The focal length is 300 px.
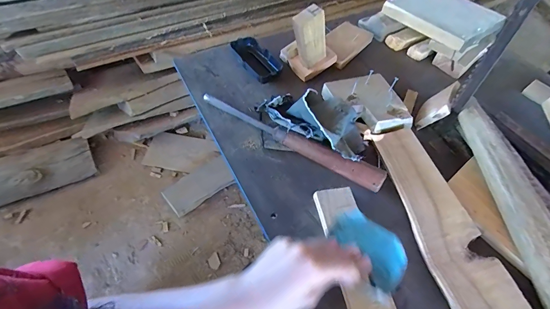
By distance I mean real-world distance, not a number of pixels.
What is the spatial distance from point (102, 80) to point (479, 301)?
1.492m

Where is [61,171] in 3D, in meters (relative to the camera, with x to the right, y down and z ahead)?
(-0.829, 0.064, 1.177)

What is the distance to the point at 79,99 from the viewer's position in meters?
1.209

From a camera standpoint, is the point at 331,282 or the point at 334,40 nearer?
the point at 331,282

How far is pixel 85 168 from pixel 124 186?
165 mm

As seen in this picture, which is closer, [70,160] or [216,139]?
[216,139]

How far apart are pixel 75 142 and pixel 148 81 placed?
1.286 feet

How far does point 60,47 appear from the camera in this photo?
3.782ft

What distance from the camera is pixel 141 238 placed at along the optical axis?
1.099 m

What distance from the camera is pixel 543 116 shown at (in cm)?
49.0

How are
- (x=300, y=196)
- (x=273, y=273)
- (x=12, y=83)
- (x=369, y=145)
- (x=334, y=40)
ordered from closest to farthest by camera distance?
1. (x=273, y=273)
2. (x=300, y=196)
3. (x=369, y=145)
4. (x=334, y=40)
5. (x=12, y=83)

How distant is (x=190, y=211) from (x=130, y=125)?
45.0 cm

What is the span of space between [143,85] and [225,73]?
3.006ft

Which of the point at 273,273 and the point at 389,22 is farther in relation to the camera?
the point at 389,22

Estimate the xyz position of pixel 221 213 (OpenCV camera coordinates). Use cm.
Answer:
(-20.3, 22.7, 116.3)

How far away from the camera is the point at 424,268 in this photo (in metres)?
0.348

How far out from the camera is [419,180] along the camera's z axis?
39.8 cm

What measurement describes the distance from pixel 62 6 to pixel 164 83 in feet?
1.535

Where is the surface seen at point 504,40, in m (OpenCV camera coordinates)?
(0.257, -0.128, 0.341)

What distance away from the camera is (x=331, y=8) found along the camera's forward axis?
4.831 feet

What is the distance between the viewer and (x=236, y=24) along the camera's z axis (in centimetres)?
137.6

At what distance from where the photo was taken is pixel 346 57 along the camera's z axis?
553 millimetres

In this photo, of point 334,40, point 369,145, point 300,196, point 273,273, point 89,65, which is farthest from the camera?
point 89,65
